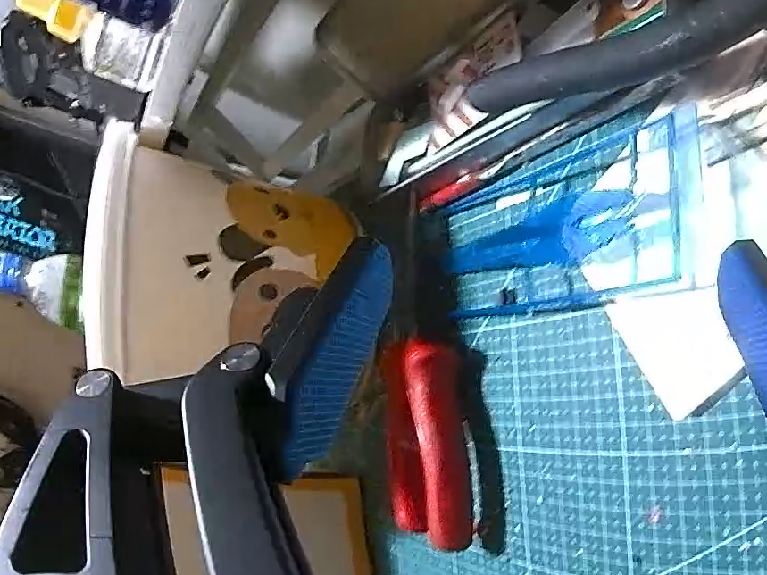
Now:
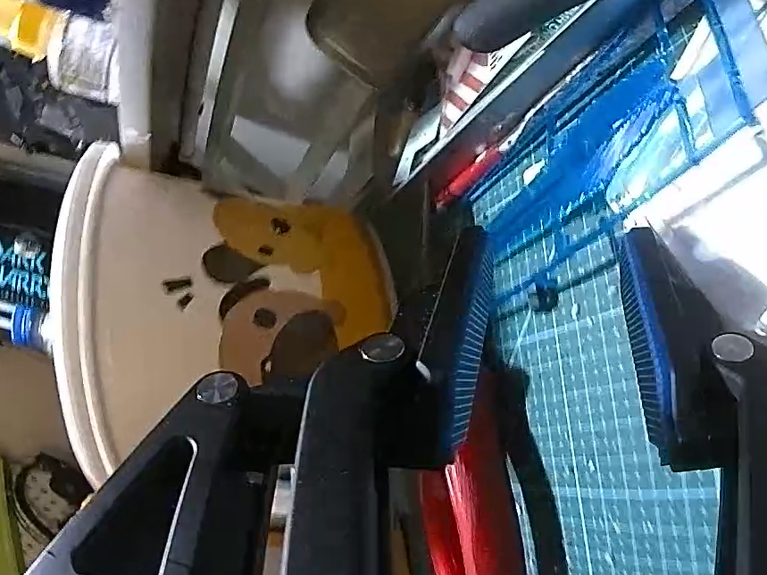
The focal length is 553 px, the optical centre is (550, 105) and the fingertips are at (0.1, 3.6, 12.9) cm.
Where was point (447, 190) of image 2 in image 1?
[430, 199]
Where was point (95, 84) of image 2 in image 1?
[127, 74]
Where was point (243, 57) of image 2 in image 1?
[245, 45]
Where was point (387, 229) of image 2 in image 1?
[371, 220]
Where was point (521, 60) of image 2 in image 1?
[507, 114]
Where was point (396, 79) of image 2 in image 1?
[391, 94]
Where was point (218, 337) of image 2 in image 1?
[229, 306]
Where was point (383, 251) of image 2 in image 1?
[364, 238]
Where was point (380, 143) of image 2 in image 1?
[370, 145]
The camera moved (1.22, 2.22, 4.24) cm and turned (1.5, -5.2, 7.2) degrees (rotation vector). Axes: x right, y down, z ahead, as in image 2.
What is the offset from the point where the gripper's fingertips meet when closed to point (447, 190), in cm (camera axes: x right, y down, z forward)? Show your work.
In image 1: (430, 199)
Lens distortion: small
Without the rotation = (430, 199) rotated by (-1.5, 5.2, -7.2) degrees = (495, 224)
Shift in x = 495 - 447 = 48 px
Pixels from centre = 495 - 550 = -55 px
Depth = (focal length * move right - pixels from centre * move ahead) / shift = (553 * 1.22 - (-55) * 4.24) / 48 = (674.66 - (-233.2)) / 48 = 907.86 / 48 = 18.9 cm
Right of the camera = (x - centre x) * depth / focal length = (447 - 550) * 18.9 / 553 = -3.5 cm
Down from the camera = (y - centre y) * depth / focal length = (190 - 105) * 18.9 / 553 = 2.9 cm
From the fingertips = (right, down, depth) - fingertips = (-3.5, 2.9, 18.9) - (0.1, 3.6, 12.9) = (-3.6, -0.7, 6.0) cm
Would the fingertips close on that exact spot? no
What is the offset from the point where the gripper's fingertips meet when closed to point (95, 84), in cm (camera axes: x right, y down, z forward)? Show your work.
In image 1: (127, 74)
Lens distortion: too large to triangulate
Depth by eye ~ 16.1 cm
Right of the camera ~ -17.8 cm
Down from the camera ~ -0.8 cm
From the fingertips = (right, down, depth) - fingertips = (-17.8, -0.8, 16.1) - (0.1, 3.6, 12.9) = (-17.9, -4.4, 3.2) cm
Would the fingertips close on that exact spot? no
